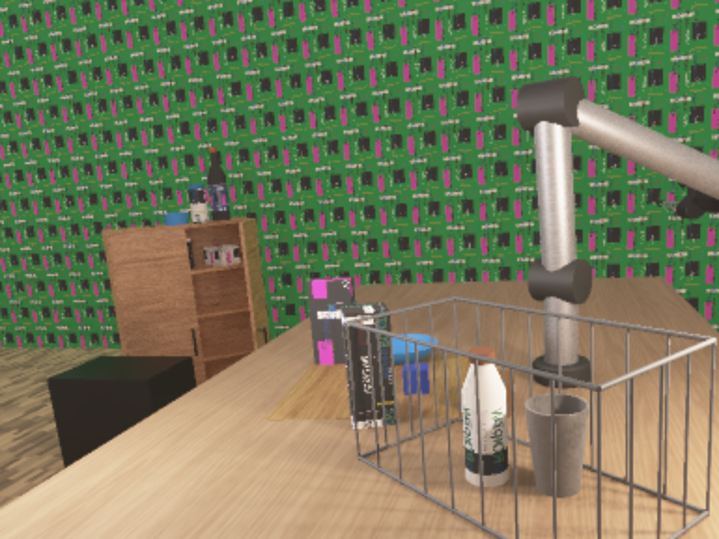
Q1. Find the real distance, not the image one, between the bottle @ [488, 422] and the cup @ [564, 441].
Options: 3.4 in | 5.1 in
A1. 3.4 in

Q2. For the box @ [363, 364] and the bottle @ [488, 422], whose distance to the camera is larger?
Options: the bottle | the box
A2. the box

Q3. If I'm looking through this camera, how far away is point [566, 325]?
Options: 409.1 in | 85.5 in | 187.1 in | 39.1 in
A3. 39.1 in

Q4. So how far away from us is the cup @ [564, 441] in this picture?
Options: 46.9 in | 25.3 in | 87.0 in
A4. 25.3 in

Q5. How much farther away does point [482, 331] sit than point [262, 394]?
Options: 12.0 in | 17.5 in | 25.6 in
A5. 12.0 in

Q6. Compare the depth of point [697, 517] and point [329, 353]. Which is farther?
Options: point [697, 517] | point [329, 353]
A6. point [329, 353]

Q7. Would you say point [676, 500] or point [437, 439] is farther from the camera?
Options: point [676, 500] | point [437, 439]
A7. point [437, 439]

